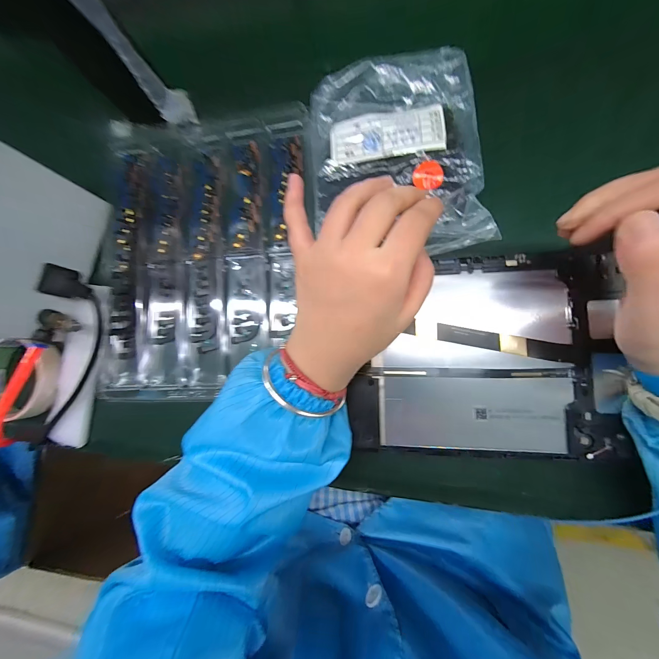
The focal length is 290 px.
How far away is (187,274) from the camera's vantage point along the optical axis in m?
0.281

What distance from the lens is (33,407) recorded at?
0.954 ft

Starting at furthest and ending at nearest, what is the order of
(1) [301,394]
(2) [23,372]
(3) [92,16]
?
1. (2) [23,372]
2. (3) [92,16]
3. (1) [301,394]

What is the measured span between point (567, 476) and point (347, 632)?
21.3cm

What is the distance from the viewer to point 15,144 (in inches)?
25.21

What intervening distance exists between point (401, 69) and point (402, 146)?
63 mm

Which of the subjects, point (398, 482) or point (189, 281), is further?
point (189, 281)

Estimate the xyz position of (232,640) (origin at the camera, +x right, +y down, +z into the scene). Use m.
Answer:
(-0.063, 0.200, 0.185)

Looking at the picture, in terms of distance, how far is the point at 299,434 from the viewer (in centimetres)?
18.3

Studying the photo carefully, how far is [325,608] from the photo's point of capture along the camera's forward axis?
259 mm

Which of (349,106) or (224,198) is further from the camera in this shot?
(224,198)

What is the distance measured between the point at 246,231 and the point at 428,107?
0.640 feet

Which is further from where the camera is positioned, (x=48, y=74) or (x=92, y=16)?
(x=48, y=74)

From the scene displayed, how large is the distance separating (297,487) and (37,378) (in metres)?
0.287

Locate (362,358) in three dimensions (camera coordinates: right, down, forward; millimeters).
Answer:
(22, 19, 188)

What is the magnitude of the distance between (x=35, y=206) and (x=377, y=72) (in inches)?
12.75

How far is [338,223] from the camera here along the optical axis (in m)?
0.165

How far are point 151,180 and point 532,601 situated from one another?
24.56 inches

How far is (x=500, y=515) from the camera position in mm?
374

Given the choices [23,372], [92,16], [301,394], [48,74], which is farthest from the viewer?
[48,74]

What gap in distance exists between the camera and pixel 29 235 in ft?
0.848

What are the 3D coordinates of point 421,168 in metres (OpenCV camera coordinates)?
(0.080, -0.140, 0.249)

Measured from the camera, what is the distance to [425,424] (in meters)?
0.221
